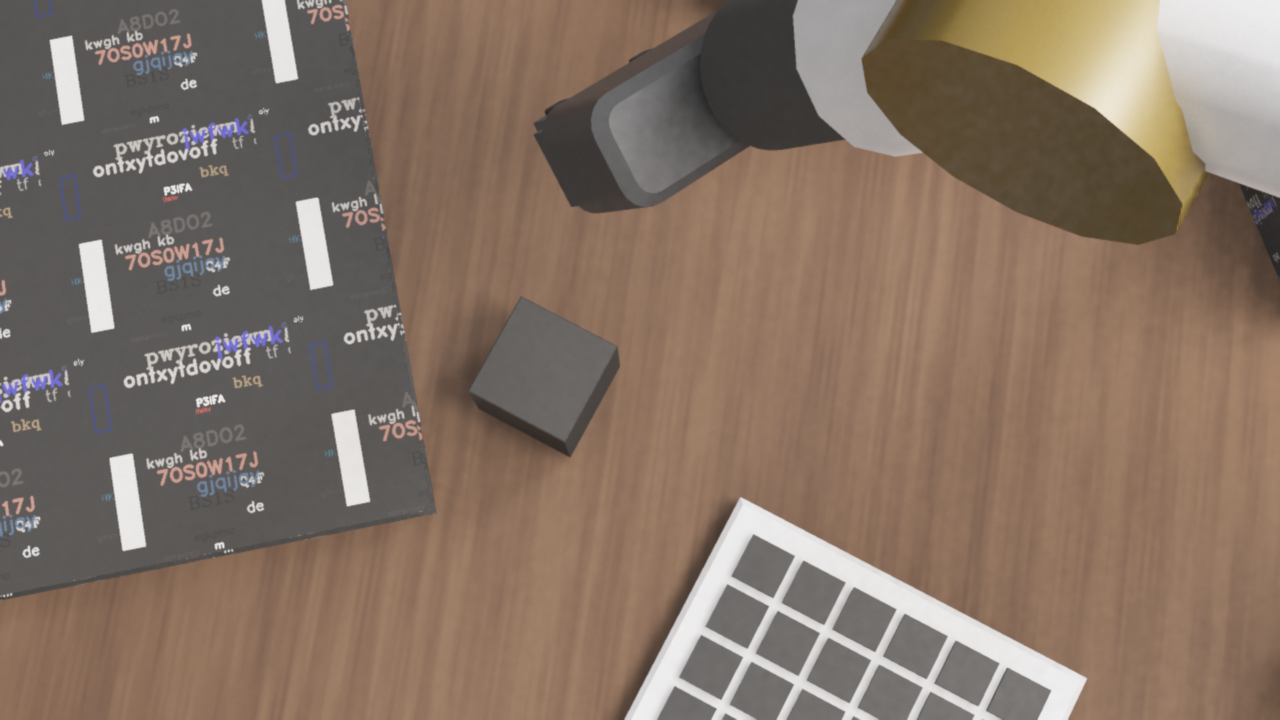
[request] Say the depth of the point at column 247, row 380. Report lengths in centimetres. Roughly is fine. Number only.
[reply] 61
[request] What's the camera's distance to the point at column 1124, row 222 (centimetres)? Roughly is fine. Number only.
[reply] 34
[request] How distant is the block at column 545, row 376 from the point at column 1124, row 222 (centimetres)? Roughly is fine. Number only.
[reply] 28
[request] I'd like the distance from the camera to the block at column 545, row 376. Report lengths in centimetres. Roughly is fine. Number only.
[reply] 59
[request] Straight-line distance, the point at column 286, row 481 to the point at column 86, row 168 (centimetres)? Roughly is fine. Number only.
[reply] 13
